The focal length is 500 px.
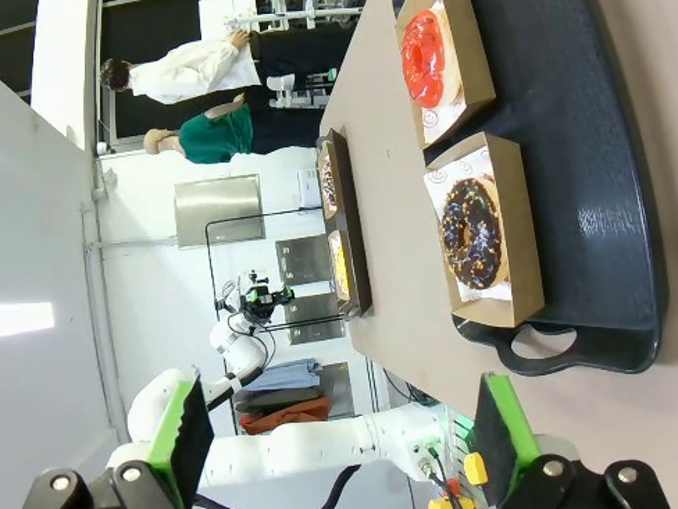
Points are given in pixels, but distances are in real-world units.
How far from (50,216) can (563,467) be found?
149.78 inches

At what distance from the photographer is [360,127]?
0.853m

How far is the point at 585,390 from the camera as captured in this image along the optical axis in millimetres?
318

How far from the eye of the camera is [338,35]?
2.426 m

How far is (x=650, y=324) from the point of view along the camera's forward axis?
0.802ft

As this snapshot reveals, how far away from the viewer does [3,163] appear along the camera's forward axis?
259.7 centimetres

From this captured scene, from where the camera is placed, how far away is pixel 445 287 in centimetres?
57.1

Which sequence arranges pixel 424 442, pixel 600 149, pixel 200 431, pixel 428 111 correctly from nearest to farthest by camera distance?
pixel 200 431 → pixel 600 149 → pixel 428 111 → pixel 424 442

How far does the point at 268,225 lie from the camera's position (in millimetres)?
4375

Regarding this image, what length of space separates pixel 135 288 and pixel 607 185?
4.313 m

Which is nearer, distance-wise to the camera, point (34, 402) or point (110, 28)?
point (34, 402)

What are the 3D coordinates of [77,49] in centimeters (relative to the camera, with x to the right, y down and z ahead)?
(-227.3, -177.3, 372.2)

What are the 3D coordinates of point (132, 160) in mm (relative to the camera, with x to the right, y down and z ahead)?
(-1862, -843, 4244)

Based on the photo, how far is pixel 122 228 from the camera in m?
4.171

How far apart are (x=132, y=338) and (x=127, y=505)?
4.407 metres

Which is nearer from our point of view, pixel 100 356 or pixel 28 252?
pixel 28 252

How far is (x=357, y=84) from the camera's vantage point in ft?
2.702

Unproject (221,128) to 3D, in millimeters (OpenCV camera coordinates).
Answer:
(-705, -754, 2911)

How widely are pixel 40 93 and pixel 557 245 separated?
451.4 centimetres

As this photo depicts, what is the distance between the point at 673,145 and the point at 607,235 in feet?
0.244

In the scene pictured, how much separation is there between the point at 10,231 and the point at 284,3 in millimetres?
2397

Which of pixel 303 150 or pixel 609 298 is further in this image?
pixel 303 150

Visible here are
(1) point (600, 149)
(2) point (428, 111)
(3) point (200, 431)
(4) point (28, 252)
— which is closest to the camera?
(3) point (200, 431)
